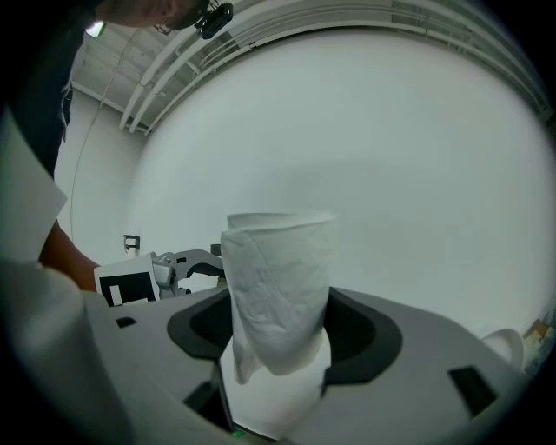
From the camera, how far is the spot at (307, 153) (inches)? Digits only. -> 11.1
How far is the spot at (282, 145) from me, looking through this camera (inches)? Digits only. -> 12.2
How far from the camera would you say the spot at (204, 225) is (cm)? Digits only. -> 38.4
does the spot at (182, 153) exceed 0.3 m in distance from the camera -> yep
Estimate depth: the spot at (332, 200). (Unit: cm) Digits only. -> 24.8
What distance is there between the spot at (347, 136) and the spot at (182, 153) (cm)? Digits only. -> 74.3
